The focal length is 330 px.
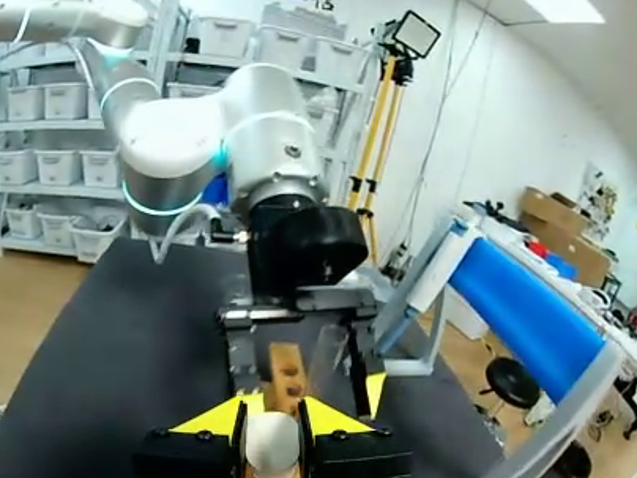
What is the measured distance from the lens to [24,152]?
1.40m

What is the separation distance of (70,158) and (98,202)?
0.43 meters

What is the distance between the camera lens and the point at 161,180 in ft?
0.97

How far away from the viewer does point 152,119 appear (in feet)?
0.92

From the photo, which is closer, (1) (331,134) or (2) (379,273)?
(2) (379,273)

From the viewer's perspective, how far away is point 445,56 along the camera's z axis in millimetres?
2310

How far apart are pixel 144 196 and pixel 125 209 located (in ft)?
6.31

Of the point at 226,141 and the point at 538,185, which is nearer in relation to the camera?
the point at 226,141

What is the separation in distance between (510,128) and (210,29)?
104.94 inches

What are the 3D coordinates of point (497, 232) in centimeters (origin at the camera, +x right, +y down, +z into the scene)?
(123.8, -7.7, 206.4)

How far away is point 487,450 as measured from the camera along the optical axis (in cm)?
37.9

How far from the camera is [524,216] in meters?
3.04

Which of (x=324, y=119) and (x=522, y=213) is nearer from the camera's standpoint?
(x=324, y=119)

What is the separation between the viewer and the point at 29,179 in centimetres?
153.4

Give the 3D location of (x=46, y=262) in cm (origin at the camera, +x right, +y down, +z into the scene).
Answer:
(-181.5, 10.1, 169.0)

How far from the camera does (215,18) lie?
143.9 centimetres

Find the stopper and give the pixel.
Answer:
[271, 447]

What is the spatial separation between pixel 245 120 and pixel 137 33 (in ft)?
1.31
